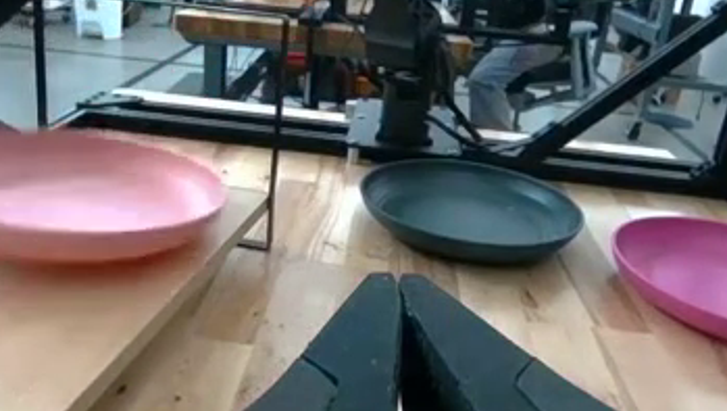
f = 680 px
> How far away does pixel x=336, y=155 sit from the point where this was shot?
77.8 centimetres
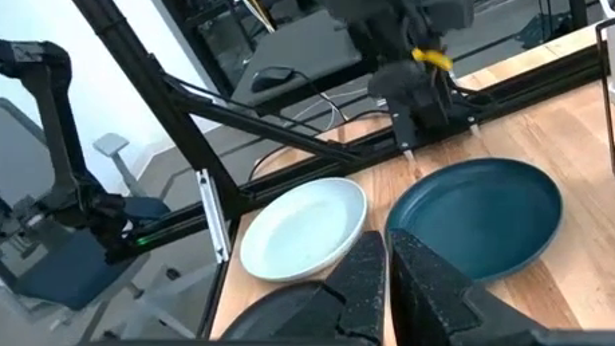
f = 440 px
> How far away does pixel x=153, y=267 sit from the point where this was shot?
226.3 centimetres
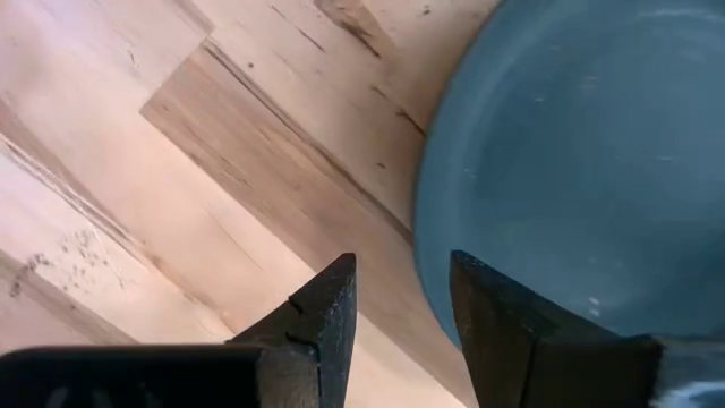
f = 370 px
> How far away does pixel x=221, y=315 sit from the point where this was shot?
17.4 centimetres
